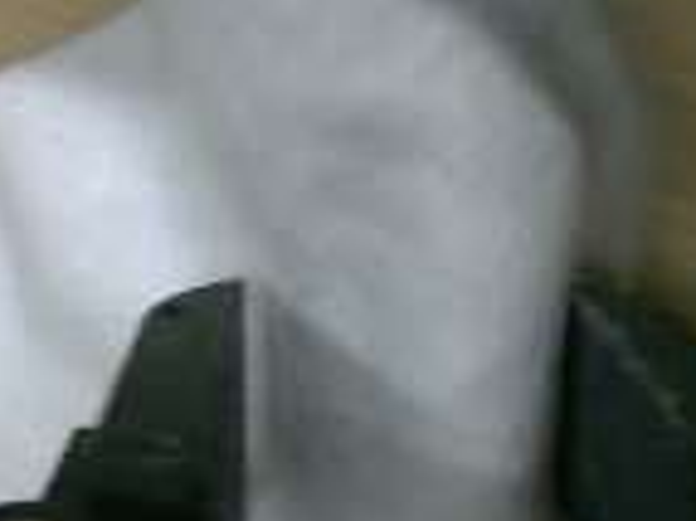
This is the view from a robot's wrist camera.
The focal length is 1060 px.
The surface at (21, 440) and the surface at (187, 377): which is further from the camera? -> surface at (21, 440)
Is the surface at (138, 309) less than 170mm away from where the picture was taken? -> Yep.
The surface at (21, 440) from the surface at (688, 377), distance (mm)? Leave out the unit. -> 76
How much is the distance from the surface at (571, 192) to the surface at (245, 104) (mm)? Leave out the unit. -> 31
